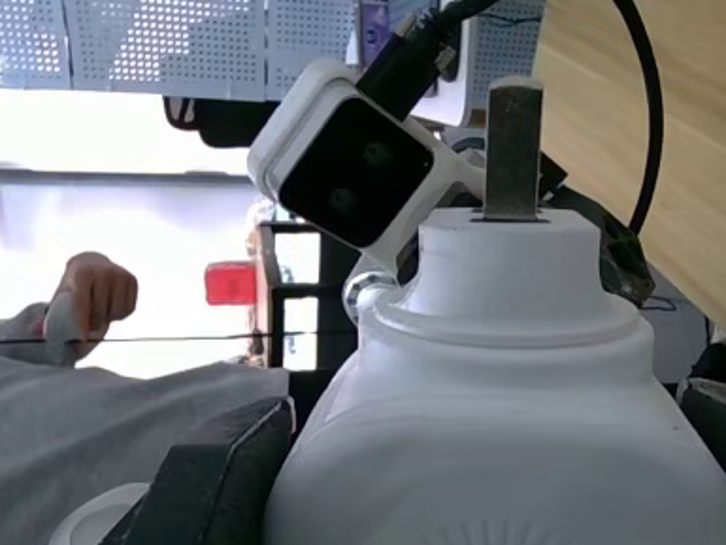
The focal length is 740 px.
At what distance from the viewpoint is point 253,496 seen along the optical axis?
0.266 ft

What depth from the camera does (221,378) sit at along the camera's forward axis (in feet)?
2.98

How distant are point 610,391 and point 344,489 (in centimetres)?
3.1

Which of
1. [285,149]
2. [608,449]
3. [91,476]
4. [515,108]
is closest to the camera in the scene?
[608,449]

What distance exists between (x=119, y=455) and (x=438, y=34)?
74.3 centimetres

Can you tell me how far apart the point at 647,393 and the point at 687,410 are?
16mm

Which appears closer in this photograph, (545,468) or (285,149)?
(545,468)

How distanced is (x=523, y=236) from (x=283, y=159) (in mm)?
164

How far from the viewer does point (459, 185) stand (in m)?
0.25

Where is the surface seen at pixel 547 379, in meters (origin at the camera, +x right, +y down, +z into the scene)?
(0.021, 0.012, 0.080)

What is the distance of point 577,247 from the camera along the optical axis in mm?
85

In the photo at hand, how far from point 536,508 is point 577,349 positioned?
0.72 inches

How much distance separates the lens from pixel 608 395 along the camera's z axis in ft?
0.26

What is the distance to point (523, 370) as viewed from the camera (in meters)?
0.08

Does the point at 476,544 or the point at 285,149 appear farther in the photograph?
the point at 285,149

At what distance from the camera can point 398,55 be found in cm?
23.9

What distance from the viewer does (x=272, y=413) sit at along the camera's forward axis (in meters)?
0.09

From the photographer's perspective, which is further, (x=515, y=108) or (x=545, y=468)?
(x=515, y=108)

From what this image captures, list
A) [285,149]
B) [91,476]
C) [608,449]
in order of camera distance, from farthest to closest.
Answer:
[91,476], [285,149], [608,449]

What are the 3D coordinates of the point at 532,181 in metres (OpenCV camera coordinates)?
(0.023, -0.012, 0.100)

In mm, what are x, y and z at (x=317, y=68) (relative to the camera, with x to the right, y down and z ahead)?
(-14, -64, 242)

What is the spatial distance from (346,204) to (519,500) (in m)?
0.18

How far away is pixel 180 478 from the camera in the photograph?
2.93 inches
